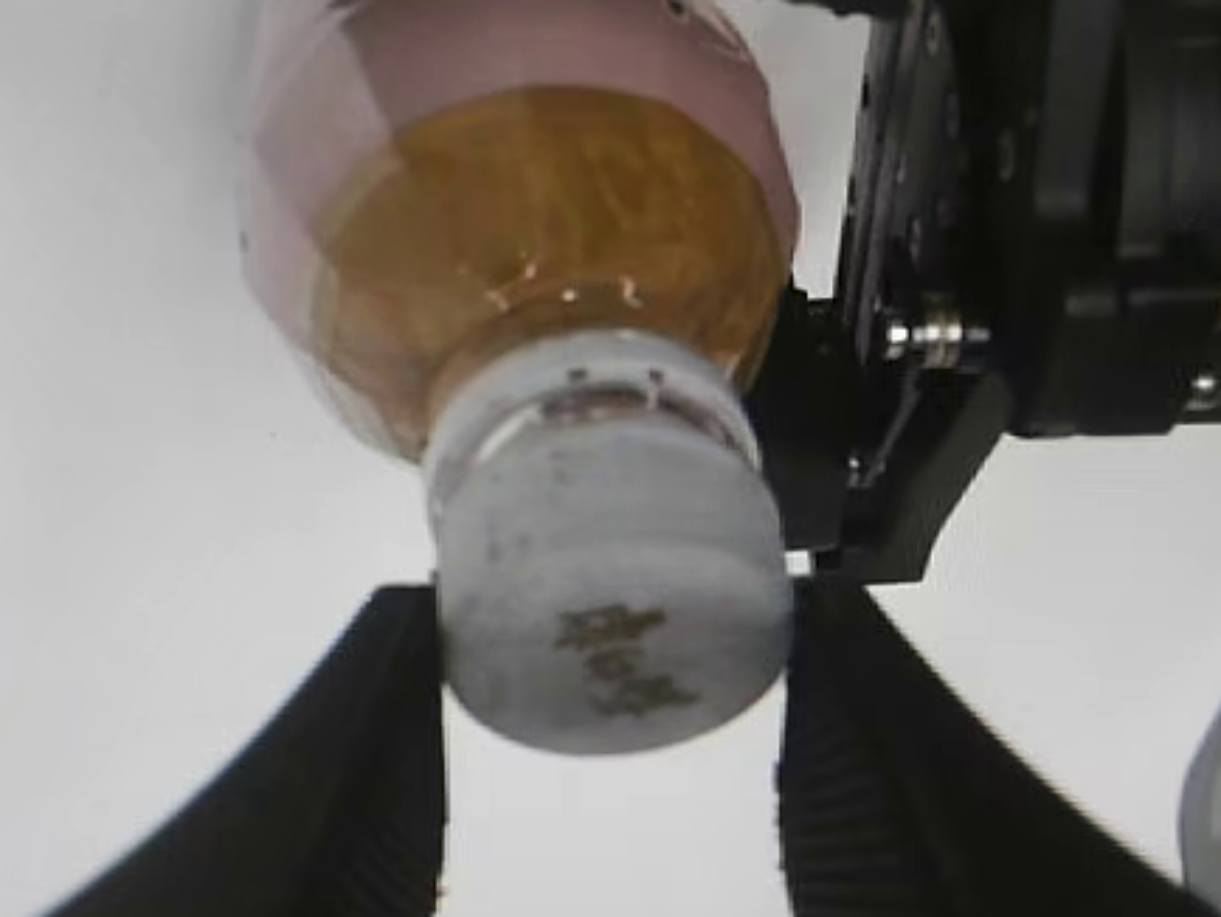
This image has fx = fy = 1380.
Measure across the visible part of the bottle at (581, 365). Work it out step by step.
Physical size ≈ 4.7 cm
Opposite edges: (310, 365), (755, 365)
Size in the image = 755 − 310 = 445 px
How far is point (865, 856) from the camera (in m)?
0.093
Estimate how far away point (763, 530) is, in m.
0.107
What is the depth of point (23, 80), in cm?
29.6
